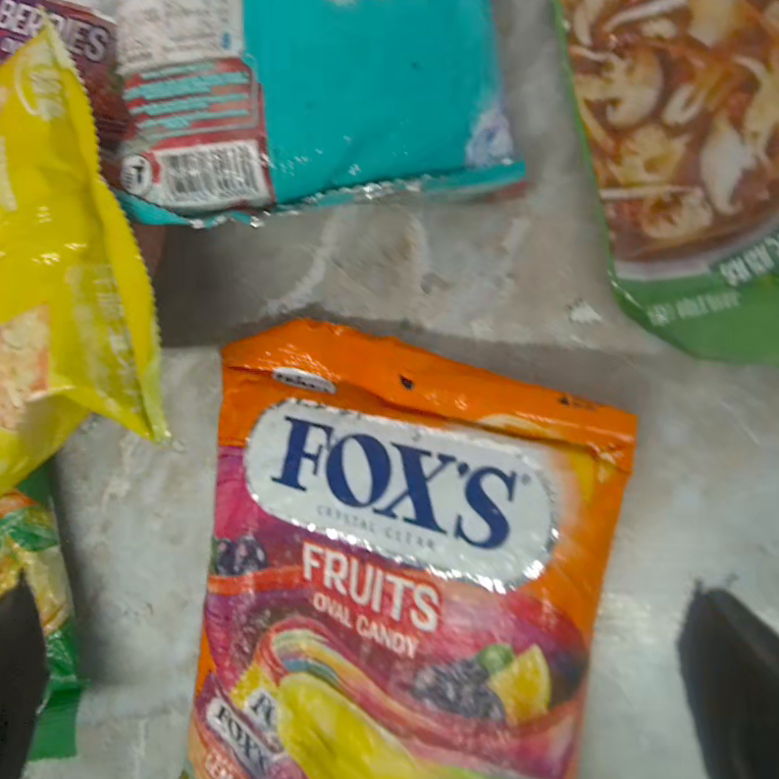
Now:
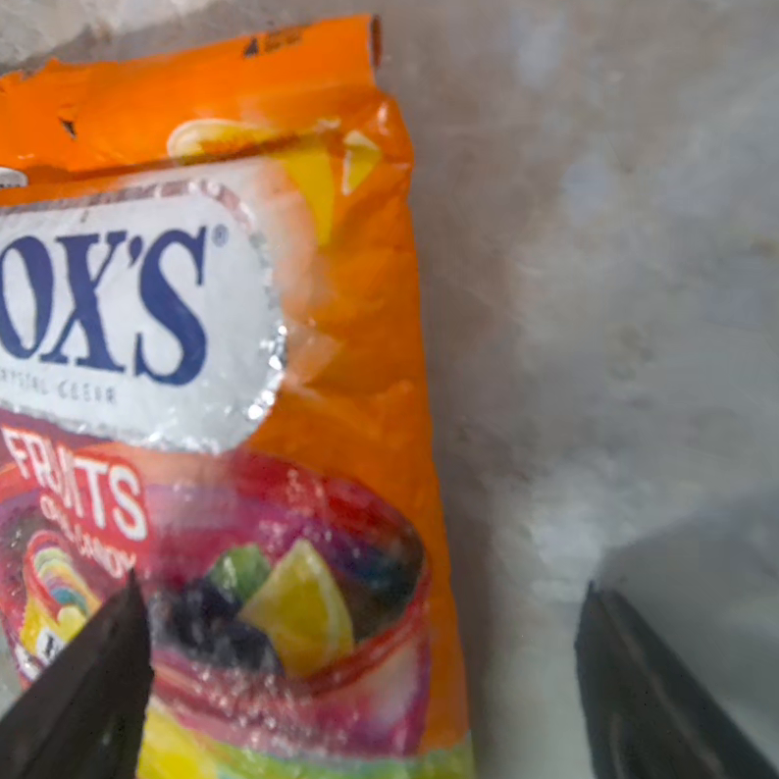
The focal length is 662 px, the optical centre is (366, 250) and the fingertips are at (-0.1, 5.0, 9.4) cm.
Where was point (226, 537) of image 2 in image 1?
[491, 637]
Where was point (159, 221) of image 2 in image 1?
[481, 459]
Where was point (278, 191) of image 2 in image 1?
[563, 468]
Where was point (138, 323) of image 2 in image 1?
[460, 509]
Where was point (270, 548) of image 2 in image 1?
[516, 647]
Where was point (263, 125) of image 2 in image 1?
[555, 433]
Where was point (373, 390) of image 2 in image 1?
[588, 576]
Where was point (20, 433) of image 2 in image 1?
[323, 549]
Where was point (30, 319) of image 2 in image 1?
[366, 485]
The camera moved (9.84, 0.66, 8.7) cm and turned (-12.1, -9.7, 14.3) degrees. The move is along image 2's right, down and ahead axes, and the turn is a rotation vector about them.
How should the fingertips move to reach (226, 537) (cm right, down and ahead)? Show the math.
Same point in image 1: (491, 637)
Lens distortion: small
Corrected for the turn = (491, 637) rotated by (12.1, 9.7, -14.3) degrees = (668, 431)
Shift in x = 668 − 226 = 442 px
Pixels from centre = 668 − 366 = 302 px
Depth = (focal length × move right − pixels from centre × move ahead) ÷ shift = (662 × 9.84 − 302 × 8.7) ÷ 442 = (6514.08 − 2627.4) ÷ 442 = 3886.68 ÷ 442 = 8.8 cm
Right of the camera ≈ -1.8 cm
Down from the camera ≈ 3.6 cm
From the fingertips = (right, down, depth) − fingertips = (-1.8, 3.6, 8.8) − (-0.1, 5.0, 9.4) = (-1.7, -1.4, -0.6) cm
Between the fingers? maybe
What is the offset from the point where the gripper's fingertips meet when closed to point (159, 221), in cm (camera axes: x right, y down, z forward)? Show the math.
Same point in image 1: (481, 459)
Lens distortion: small
Corrected for the turn = (481, 459) rotated by (12.1, 9.7, -14.3) degrees = (626, 272)
Shift in x = 626 − 159 = 467 px
Pixels from centre = 626 − 366 = 260 px
Depth = (focal length × move right − pixels from centre × move ahead) ÷ shift = (662 × 9.84 − 260 × 8.7) ÷ 467 = (6514.08 − 2262) ÷ 467 = 4252.08 ÷ 467 = 9.1 cm
Right of the camera = (x − centre x) × depth ÷ focal length = (159 − 366) × 9.1 ÷ 662 = -2.8 cm
Down from the camera = (y − centre y) × depth ÷ focal length = (221 − 250) × 9.1 ÷ 662 = -0.4 cm
From the fingertips = (right, down, depth) − fingertips = (-2.8, -0.4, 9.1) − (-0.1, 5.0, 9.4) = (-2.7, -5.4, -0.3) cm
Between the fingers? no
